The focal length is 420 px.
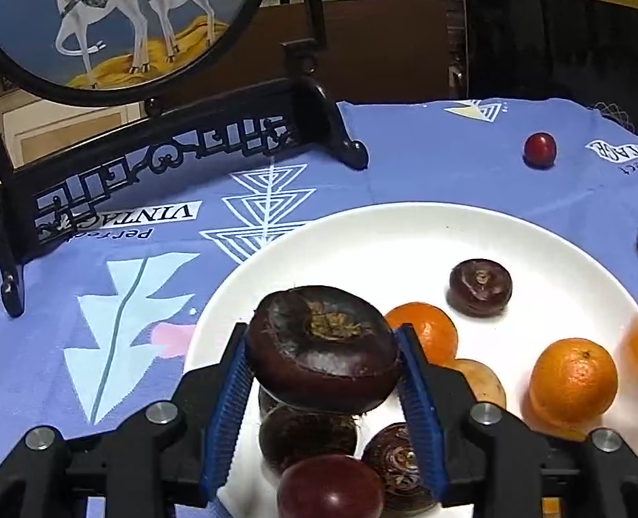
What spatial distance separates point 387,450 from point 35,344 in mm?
264

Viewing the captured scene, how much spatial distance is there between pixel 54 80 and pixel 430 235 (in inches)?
13.52

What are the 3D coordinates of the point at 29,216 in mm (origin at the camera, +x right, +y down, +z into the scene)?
(-279, -37, 328)

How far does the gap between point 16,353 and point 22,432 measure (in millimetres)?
81

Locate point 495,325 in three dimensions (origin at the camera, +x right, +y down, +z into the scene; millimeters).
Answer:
(107, 42, 234)

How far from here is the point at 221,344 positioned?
8.50 inches

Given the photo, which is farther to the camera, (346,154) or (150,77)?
(346,154)

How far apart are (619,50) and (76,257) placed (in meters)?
1.419

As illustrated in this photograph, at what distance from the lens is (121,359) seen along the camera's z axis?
24.6 cm

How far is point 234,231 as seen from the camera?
1.169 feet

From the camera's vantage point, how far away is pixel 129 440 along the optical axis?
0.070m

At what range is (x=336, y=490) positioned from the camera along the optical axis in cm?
12.7

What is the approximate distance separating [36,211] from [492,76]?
110.2 cm

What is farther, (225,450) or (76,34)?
(76,34)

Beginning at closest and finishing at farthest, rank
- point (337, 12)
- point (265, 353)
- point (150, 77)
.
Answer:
1. point (265, 353)
2. point (150, 77)
3. point (337, 12)

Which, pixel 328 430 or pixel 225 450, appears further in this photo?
pixel 328 430

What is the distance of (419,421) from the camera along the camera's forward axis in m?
0.087

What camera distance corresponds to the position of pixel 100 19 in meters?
0.284

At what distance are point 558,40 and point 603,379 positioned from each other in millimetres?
1149

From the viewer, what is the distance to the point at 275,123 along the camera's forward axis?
1.455 ft

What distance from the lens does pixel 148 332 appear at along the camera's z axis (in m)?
0.264

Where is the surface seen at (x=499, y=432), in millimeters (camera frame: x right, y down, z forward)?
(36, 35, 72)

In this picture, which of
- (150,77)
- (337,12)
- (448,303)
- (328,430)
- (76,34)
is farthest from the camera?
(337,12)
